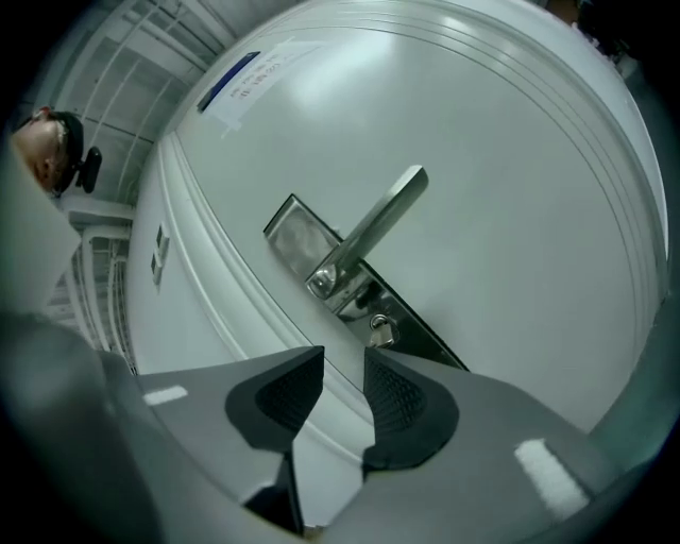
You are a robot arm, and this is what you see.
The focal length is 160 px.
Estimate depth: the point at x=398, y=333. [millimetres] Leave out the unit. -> 166
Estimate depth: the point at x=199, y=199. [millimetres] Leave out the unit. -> 257
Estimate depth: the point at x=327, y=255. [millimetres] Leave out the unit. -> 178
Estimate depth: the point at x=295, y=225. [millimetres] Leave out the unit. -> 190
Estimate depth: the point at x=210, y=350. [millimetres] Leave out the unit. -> 272
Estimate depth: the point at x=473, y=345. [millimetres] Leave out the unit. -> 150
